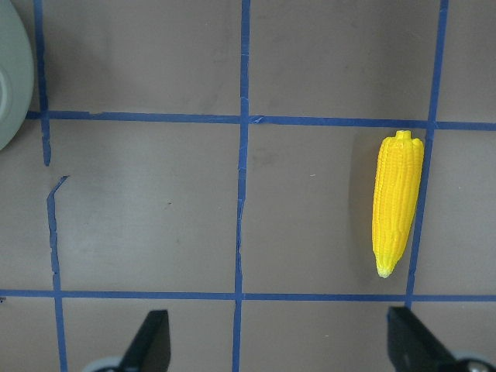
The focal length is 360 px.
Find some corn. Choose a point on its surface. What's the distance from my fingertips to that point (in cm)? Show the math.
Where the fingertips would meet: at (276, 316), depth ≈ 16.0 cm
Corn: at (400, 159), depth ≈ 41.5 cm
Ahead = object depth − fingertip depth = 41.5 − 16.0 = 25.5 cm
Right of the fingertips ≈ 16.2 cm
Down from the fingertips ≈ -9.0 cm
Total distance = √(ahead² + right² + down²) = √(25.5² + 16.2² + (-9.0)²) = 31.5 cm
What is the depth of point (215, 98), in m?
0.44
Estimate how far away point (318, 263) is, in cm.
49.0
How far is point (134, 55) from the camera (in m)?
0.43
